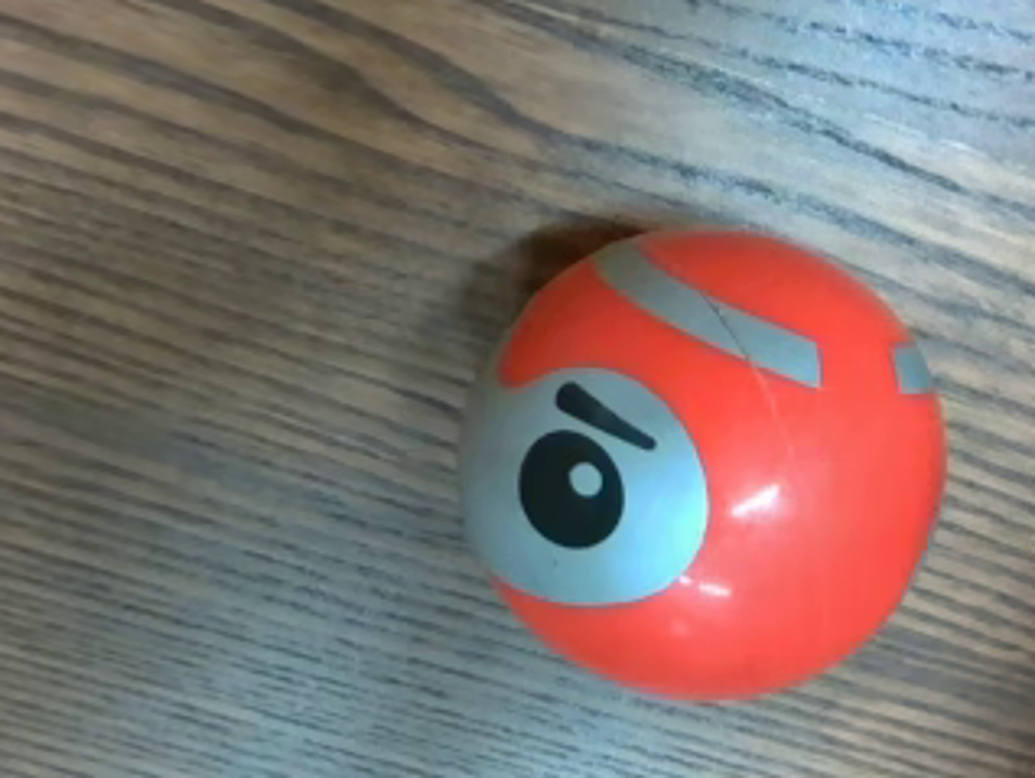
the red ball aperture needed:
53 mm
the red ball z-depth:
107 mm
